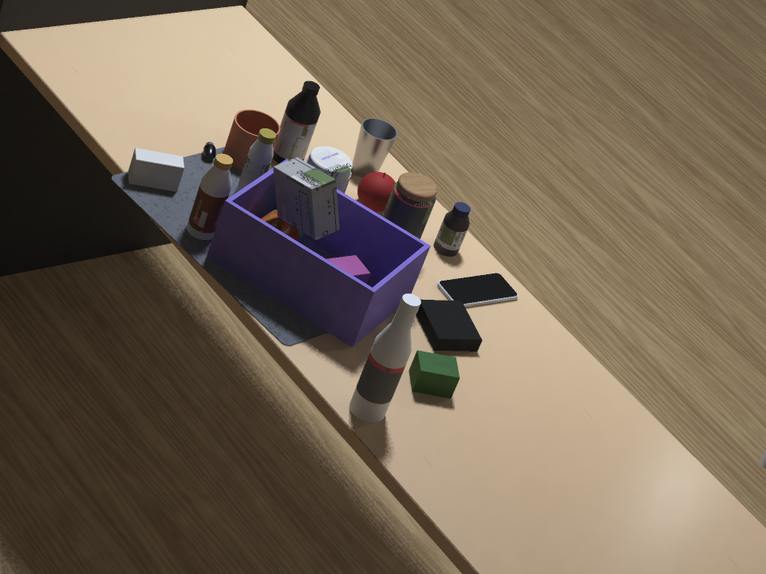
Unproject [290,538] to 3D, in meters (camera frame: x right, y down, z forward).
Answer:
(-0.175, 0.479, 4.031)

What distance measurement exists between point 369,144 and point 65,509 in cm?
87.4

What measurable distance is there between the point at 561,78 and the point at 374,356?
2.634 m

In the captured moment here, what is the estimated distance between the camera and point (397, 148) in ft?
17.239

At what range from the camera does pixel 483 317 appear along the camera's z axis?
369.4 cm

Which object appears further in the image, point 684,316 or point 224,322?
point 684,316

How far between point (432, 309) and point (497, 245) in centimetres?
145.2

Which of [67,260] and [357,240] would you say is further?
[67,260]

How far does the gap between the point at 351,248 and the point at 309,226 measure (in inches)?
6.15

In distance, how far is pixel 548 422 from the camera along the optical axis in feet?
11.536

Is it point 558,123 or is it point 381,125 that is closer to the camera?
point 381,125

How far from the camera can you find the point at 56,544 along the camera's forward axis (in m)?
3.828

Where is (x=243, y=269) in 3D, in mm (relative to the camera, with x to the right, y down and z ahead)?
(-234, -29, 3553)

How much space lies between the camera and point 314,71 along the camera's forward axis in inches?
213.58

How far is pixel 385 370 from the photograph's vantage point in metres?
3.307

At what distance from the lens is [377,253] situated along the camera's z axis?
11.961ft

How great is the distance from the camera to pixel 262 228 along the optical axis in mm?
3499
